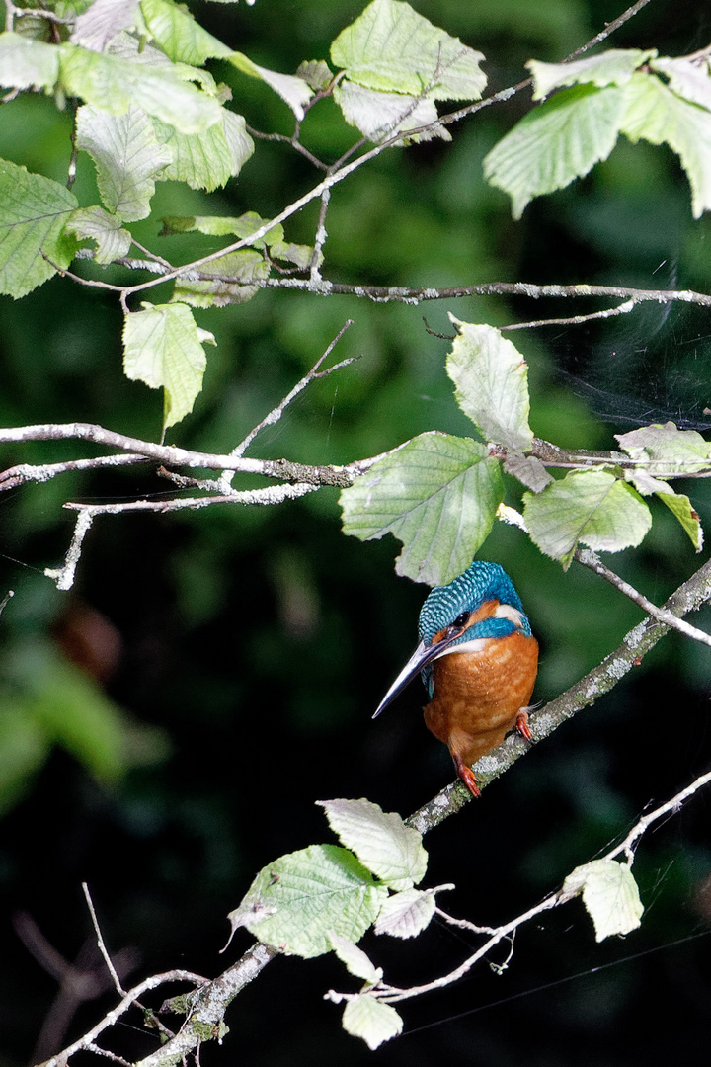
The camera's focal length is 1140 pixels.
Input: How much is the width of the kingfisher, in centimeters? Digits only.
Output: 5.8
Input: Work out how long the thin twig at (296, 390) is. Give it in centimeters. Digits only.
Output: 6.4
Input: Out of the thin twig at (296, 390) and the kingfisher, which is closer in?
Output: thin twig
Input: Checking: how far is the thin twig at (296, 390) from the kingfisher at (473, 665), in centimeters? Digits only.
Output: 17.2
